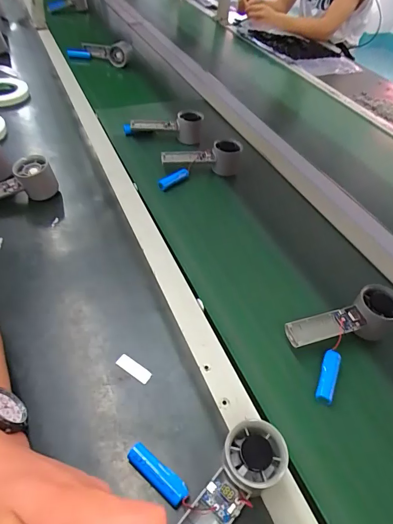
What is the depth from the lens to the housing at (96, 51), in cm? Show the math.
Edges: (67, 53), (131, 53)
Real size across the view ~ 18.5 cm
Size in pixels = 131 - 67 = 64 px
Focal length ~ 360 px
Depth = focal length * real size / size in pixels = 360 * 18.5 / 64 = 104.1 cm
